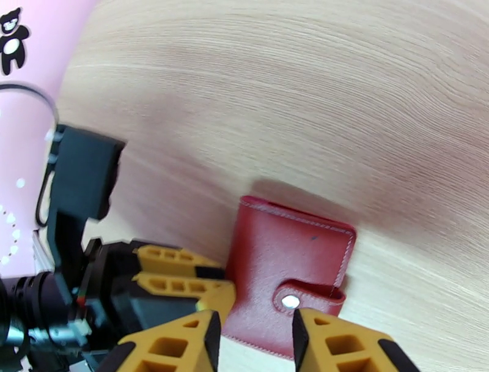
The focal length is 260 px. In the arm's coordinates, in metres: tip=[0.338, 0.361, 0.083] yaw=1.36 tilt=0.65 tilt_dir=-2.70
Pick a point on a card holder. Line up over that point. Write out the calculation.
Card holder: at (289, 254)
Going straight down, the gripper lands at: (301, 276)
Gap right in the picture ≈ -0.008 m
Gap up in the picture ≈ 0.014 m
Picture right, in the arm's axes = (cos(yaw), sin(yaw)) = (cos(1.36), sin(1.36)) = (0.209, 0.978)
Picture up, in the arm's axes = (-sin(yaw), cos(yaw)) = (-0.978, 0.209)
Move = gap right × picture right + gap up × picture up = -0.008 × (0.209, 0.978) + 0.014 × (-0.978, 0.209) = (-0.015, -0.005) m
Target = tip + move = (0.338, 0.361) + (-0.015, -0.005) = (0.323, 0.356) m
Length of the move = √((-0.015)² + (-0.005)²) = 0.016 m
Lined up before the move (within 0.02 m)? 0.016 < 0.02, so yes
